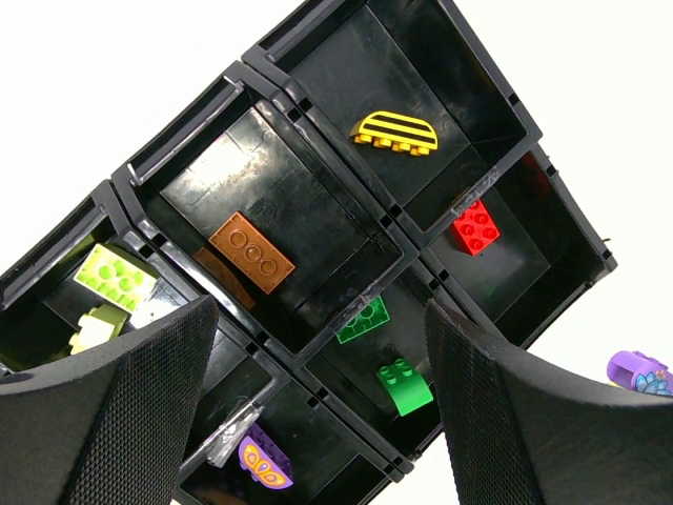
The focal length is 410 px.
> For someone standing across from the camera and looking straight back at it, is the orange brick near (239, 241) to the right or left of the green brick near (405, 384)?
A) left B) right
B) right
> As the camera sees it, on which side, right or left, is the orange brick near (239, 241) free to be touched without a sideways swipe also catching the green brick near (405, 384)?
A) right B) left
B) left
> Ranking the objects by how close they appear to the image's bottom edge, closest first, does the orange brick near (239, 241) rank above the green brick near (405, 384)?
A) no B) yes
A) no
